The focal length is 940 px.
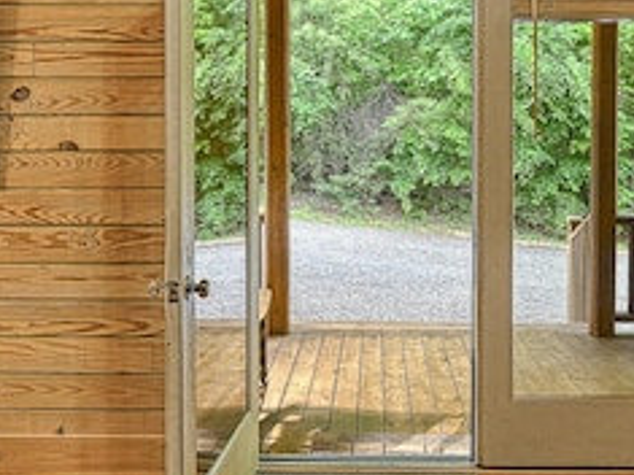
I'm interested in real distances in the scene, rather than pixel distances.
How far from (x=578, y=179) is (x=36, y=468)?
2342mm

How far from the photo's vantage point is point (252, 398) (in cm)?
359

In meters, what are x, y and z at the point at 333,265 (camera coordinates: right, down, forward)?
(0.14, 0.23, 8.33)

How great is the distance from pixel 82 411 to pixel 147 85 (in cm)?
126

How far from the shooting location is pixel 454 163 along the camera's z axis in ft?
29.4

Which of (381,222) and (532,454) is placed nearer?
(532,454)

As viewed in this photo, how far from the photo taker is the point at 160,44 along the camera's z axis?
3.47m

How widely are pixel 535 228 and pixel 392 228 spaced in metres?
5.27

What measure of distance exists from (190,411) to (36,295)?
123cm

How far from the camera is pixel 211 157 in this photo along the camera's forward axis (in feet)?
9.81

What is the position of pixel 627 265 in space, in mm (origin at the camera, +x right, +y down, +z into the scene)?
(1216, 103, 3734)

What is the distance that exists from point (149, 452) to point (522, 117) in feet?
6.22

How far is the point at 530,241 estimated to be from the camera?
3663 mm

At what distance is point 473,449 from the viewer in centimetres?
376

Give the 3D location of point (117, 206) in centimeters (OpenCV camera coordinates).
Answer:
(-75, -12, 355)

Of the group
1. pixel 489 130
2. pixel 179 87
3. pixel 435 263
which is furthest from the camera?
pixel 435 263

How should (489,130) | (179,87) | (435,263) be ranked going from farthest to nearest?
(435,263) > (489,130) > (179,87)

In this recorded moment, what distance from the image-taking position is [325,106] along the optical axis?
30.0 ft

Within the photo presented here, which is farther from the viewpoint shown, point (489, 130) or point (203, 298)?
point (489, 130)

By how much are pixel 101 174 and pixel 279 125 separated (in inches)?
107

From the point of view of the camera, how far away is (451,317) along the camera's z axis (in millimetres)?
6910

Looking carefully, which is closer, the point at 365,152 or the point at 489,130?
the point at 489,130

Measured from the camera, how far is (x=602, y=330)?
378 centimetres
